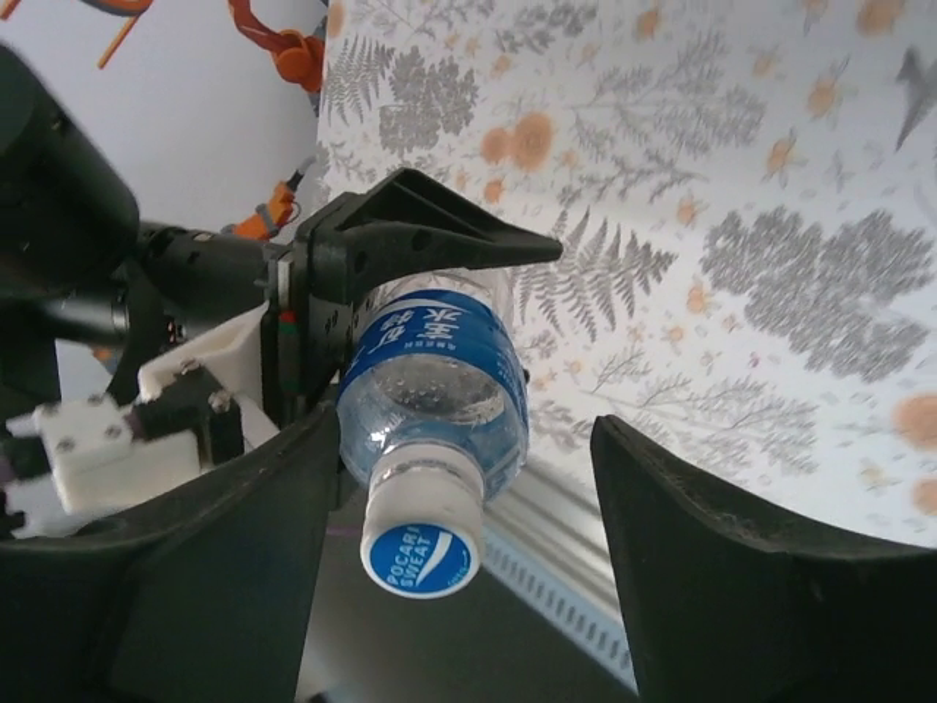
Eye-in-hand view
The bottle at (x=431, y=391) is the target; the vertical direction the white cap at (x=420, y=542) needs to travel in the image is up.
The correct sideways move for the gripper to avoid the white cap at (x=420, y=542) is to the right.
